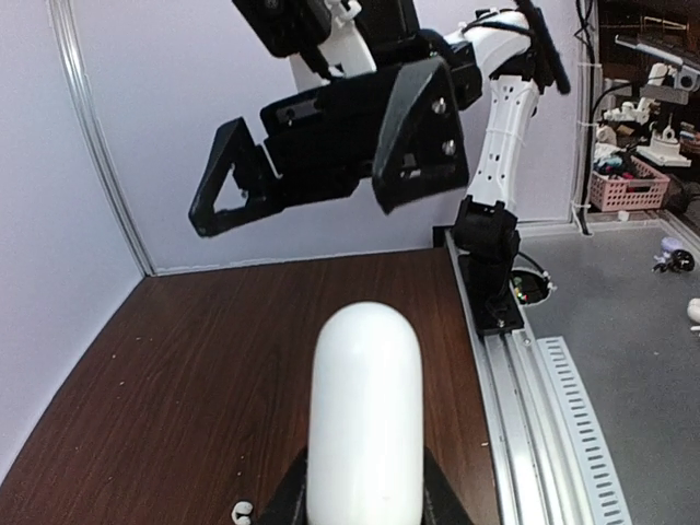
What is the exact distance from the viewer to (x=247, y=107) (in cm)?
62.2

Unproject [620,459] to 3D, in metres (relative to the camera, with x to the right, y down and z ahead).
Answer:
(0.274, 0.195, 0.286)

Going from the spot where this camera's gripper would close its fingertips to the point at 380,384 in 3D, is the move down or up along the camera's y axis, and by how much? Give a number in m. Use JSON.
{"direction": "up", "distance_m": 0.031}

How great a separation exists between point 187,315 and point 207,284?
97 mm

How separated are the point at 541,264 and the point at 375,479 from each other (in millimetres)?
618

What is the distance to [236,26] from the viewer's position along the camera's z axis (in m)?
0.536

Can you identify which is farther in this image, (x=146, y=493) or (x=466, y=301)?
(x=466, y=301)

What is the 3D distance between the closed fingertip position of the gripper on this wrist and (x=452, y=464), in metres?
0.298

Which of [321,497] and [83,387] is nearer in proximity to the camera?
[321,497]

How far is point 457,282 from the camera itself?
1.927 feet

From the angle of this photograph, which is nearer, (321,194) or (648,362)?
(321,194)

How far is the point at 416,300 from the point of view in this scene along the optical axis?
0.568 metres

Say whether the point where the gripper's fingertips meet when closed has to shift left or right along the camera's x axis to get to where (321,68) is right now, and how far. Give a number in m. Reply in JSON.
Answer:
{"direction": "left", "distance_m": 0.023}

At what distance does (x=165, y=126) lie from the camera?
0.646 metres

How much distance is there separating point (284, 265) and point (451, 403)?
0.444 metres

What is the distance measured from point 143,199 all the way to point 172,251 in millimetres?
144

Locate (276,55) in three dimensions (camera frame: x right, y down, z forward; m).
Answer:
(-0.044, -0.116, 0.169)

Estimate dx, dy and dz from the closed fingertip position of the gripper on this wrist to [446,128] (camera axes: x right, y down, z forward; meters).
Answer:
(0.040, -0.121, 0.068)

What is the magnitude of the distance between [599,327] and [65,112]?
3.515 feet

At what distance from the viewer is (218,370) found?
19.75 inches

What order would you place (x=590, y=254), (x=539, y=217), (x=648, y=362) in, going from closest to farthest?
(x=648, y=362)
(x=590, y=254)
(x=539, y=217)

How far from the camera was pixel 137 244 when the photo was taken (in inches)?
31.14

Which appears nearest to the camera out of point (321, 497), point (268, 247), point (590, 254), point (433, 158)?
point (321, 497)

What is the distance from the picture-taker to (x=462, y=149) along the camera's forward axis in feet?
0.542

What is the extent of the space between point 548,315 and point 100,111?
96.1cm

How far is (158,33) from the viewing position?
0.537 m

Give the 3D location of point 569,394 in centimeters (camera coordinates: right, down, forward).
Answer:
(24.8, 14.2, 37.1)
